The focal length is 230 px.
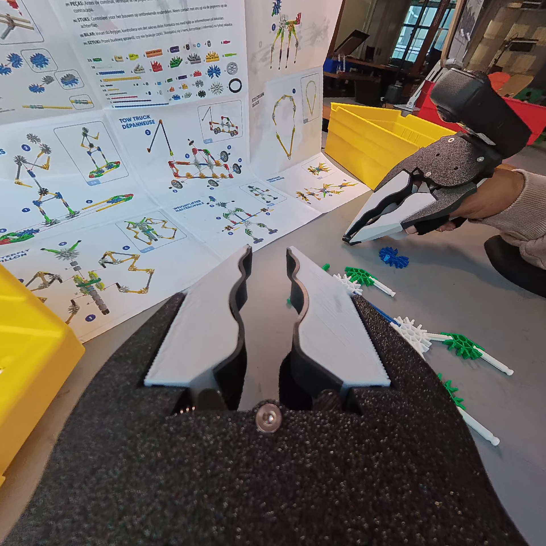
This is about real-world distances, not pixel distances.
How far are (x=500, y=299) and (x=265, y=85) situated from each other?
0.440m

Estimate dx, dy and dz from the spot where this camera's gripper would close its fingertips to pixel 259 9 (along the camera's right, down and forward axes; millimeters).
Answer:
(-17, -308, 128)

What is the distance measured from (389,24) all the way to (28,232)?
648.3cm

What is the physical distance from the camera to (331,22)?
1.170ft

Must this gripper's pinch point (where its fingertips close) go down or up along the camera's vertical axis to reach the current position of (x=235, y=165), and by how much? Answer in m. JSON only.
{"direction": "up", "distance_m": 0.176}

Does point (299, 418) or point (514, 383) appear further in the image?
point (514, 383)

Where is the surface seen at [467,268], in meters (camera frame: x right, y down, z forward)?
(0.271, -0.007, 0.320)

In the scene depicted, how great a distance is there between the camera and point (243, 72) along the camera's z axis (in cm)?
30.9

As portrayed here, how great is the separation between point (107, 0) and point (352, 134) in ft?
1.384

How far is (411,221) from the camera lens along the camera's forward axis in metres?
0.260

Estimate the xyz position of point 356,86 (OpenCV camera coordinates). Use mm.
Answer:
(309, -687, 846)

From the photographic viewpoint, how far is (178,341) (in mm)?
75

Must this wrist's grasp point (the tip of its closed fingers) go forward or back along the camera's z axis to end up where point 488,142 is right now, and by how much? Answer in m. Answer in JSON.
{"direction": "forward", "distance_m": 0.071}

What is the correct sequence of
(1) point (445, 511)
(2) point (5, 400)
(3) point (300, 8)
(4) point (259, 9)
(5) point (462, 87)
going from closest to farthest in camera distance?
(1) point (445, 511) < (2) point (5, 400) < (5) point (462, 87) < (4) point (259, 9) < (3) point (300, 8)

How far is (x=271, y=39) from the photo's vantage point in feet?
1.032

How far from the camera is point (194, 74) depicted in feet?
0.931

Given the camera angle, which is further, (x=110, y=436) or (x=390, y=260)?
(x=390, y=260)

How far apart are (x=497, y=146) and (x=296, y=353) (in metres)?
0.298

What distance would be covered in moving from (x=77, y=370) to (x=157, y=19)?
331mm

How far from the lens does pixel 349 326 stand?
0.081 meters

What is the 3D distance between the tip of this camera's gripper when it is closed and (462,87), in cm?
20.4

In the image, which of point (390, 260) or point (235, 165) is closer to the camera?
point (390, 260)

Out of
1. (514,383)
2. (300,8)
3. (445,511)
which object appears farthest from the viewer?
(300,8)

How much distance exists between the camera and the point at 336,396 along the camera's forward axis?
6.0cm

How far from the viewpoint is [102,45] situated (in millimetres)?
221

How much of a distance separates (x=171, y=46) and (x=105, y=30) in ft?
0.206

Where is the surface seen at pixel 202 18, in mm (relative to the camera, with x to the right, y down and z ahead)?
(-77, -279, 251)
